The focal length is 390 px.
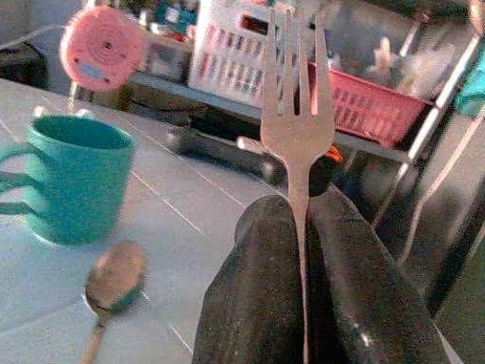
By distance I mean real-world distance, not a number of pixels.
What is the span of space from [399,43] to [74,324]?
1128mm

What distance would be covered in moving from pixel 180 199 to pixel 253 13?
1.420 ft

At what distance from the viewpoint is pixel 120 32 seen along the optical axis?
71.4 centimetres

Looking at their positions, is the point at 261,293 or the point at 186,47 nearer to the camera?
the point at 261,293

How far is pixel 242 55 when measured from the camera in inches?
29.88

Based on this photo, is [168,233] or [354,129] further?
[354,129]

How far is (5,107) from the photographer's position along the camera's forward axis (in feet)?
1.99

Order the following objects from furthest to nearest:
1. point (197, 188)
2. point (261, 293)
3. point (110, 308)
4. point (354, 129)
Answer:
point (354, 129), point (197, 188), point (110, 308), point (261, 293)

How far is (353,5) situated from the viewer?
107.4 cm

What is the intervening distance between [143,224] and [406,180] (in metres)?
0.68

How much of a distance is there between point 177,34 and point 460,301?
82.5 cm

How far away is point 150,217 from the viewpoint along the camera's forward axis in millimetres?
410

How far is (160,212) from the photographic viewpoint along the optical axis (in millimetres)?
427

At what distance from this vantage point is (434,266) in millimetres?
757

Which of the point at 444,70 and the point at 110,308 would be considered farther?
the point at 444,70

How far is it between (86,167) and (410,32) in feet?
3.43

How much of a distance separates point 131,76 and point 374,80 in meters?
0.55

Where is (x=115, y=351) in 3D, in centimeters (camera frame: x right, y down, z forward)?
(-7.8, 10.5, 24.0)

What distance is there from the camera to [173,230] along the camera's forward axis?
1.305 feet

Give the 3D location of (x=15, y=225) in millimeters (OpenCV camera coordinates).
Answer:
(-188, 37, 328)

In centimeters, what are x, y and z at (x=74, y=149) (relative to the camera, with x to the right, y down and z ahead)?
(-11.9, -2.3, 28.0)

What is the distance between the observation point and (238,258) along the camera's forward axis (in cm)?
6.8

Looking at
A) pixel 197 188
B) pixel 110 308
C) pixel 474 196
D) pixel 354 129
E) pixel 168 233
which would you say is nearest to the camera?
pixel 110 308
